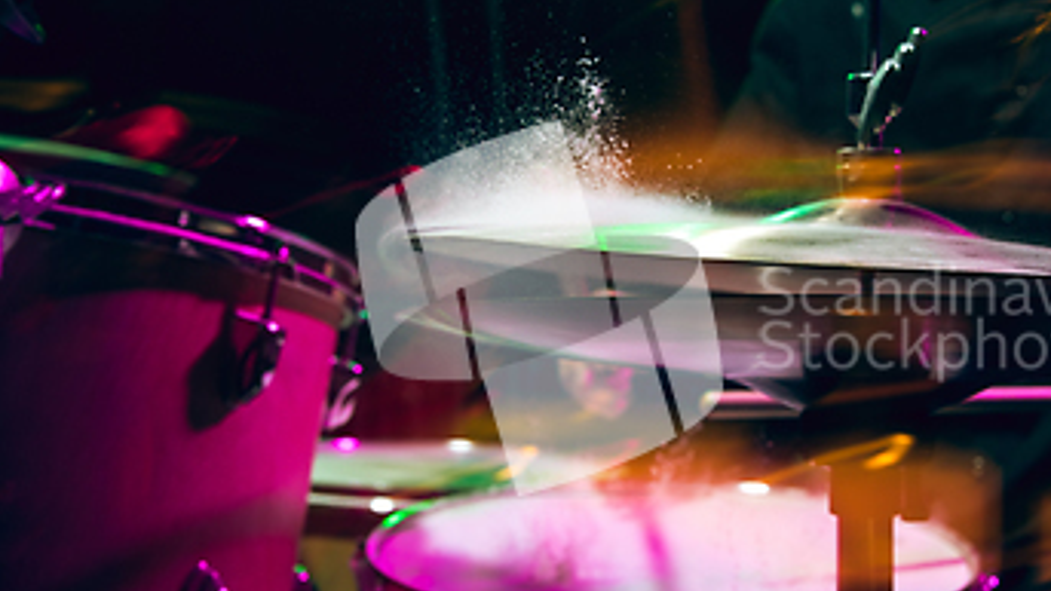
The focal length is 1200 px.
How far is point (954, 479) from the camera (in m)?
0.946
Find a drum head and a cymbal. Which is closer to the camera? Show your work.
Drum head: at (651, 558), depth ≈ 70.2 cm
Cymbal: at (856, 304), depth ≈ 40.9 cm
Comparison: 40.9 < 70.2
Closer: cymbal
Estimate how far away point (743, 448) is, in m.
0.810
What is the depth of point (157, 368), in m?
0.672
